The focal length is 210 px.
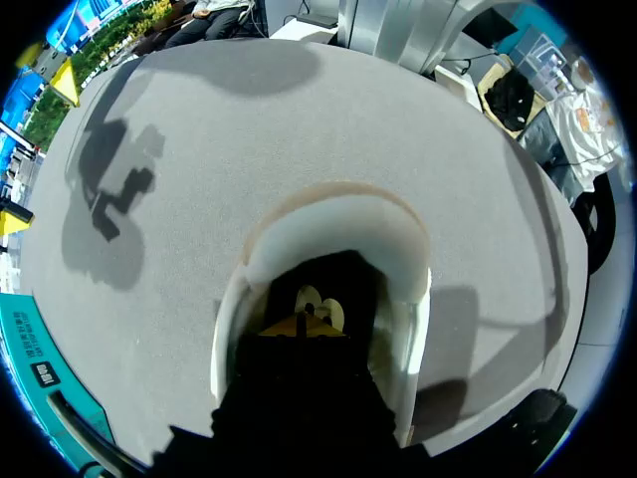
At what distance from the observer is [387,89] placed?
18.5 cm

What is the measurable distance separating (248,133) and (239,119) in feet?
0.074

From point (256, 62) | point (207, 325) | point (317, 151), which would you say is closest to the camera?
point (207, 325)

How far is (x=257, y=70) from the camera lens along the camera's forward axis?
7.28 inches

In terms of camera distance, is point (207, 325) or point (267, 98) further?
point (267, 98)

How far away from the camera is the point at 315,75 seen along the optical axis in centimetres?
18.5

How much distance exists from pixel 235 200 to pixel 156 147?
125mm

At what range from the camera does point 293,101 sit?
0.176 m

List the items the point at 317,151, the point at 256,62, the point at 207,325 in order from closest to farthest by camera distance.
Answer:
the point at 207,325 < the point at 317,151 < the point at 256,62

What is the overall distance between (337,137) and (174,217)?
0.521ft

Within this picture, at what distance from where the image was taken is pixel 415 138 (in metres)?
0.174

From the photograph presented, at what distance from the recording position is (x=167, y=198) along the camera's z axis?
0.514 ft

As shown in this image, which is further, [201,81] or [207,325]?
[201,81]

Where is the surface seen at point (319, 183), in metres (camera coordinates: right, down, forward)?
(0.007, -0.043, 0.162)

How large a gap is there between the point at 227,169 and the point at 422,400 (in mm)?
277

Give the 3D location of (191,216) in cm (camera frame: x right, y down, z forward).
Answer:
(-10.0, -1.8, 15.5)

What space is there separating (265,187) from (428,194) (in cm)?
14.1

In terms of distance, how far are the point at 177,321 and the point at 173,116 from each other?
0.216 m

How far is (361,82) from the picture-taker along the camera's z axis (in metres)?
0.185

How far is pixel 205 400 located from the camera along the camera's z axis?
5.04 inches

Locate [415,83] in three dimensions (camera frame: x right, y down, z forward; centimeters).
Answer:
(13.4, -20.0, 19.1)

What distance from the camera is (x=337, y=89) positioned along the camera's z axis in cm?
18.1

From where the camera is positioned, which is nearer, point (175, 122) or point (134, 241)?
point (134, 241)
